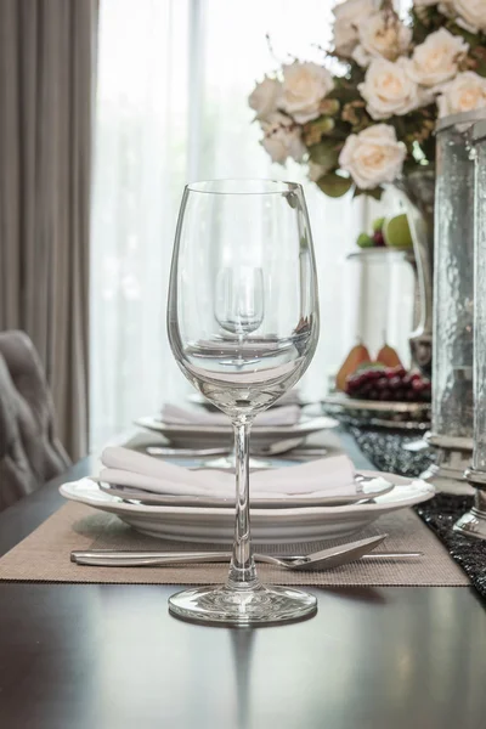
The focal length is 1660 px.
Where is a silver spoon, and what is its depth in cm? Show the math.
Position in the image: (216, 557)
Edge pixels: (71, 559), (420, 554)
Span in the image = sqrt((420 - 71)^2 + (559 - 554)^2) = 349 px
Physical span ≈ 21.9 cm
Depth = focal length * physical span / span in the image = 1660 * 21.9 / 349 = 104.2 cm
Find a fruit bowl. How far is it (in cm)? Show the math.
Position in the image: (378, 412)
Edge pixels: (322, 405), (429, 419)
Span in the image = sqrt((429 - 322)^2 + (419 - 405)^2) = 108 px
Physical span ≈ 13.0 cm
Depth = focal length * physical span / span in the image = 1660 * 13.0 / 108 = 199.8 cm
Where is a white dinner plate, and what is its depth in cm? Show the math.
Position in the image: (260, 519)
Edge pixels: (67, 497), (431, 493)
Span in the image = sqrt((431 - 67)^2 + (497 - 493)^2) = 364 px
Physical span ≈ 24.0 cm
Depth = focal length * physical span / span in the image = 1660 * 24.0 / 364 = 109.5 cm
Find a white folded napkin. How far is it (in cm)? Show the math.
Position in the image: (224, 481)
Edge pixels: (100, 474), (355, 484)
Span in the image = sqrt((355 - 100)^2 + (484 - 474)^2) = 255 px
Physical span ≈ 17.7 cm
Depth = focal length * physical span / span in the image = 1660 * 17.7 / 255 = 115.2 cm
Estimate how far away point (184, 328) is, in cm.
95.6
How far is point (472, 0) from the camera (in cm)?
158.5
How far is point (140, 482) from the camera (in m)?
1.13
